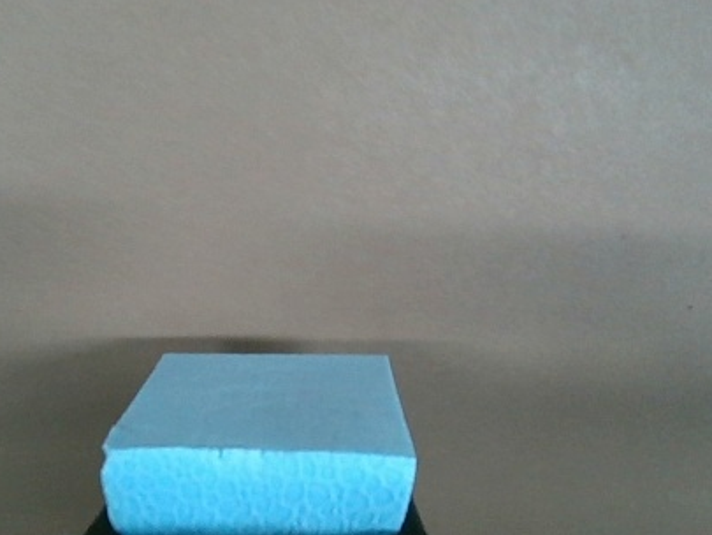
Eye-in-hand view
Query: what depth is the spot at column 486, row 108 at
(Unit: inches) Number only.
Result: 8.6
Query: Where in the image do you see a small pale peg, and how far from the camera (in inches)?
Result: not in frame
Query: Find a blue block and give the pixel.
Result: column 261, row 461
